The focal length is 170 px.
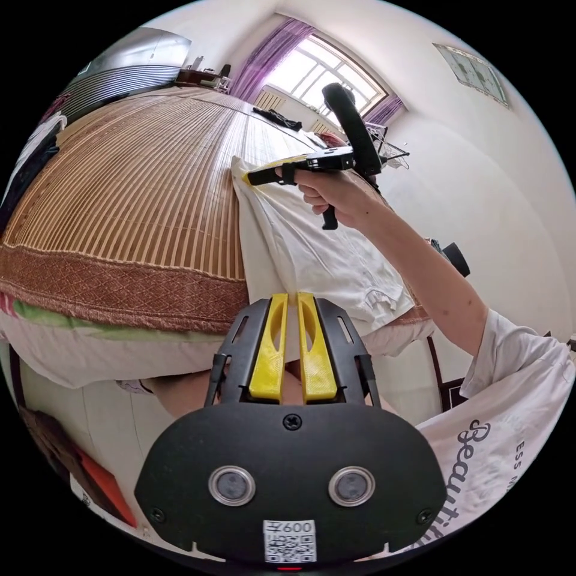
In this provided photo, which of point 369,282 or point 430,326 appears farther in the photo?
point 430,326

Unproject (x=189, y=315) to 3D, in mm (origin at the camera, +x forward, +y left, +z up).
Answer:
(243, 166, -34)

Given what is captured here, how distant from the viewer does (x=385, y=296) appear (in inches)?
26.28

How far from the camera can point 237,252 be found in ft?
1.218

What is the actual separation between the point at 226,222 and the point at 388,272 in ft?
2.651

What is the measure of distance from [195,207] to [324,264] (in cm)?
37.3

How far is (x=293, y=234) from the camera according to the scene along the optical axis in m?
0.443

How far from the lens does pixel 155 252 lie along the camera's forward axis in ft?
0.813

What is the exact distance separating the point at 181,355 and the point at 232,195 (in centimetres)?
45.2

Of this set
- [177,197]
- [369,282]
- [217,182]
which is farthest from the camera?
[369,282]

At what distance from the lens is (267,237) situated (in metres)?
0.358

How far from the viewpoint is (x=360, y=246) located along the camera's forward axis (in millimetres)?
690

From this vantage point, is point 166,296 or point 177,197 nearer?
point 166,296

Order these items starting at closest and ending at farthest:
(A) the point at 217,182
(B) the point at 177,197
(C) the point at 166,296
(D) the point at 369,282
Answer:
(C) the point at 166,296
(B) the point at 177,197
(A) the point at 217,182
(D) the point at 369,282

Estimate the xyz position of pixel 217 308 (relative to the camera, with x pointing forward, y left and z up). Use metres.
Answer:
(0.288, 0.135, -0.024)

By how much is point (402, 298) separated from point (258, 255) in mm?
820

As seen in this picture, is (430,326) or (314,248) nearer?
(314,248)

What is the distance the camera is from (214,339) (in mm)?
268

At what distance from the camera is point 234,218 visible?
41.2 centimetres

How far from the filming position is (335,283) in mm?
463

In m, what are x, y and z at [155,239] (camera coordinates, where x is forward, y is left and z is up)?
(0.256, 0.267, 0.108)

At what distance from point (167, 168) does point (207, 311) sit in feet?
1.547

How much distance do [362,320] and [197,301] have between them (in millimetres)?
431
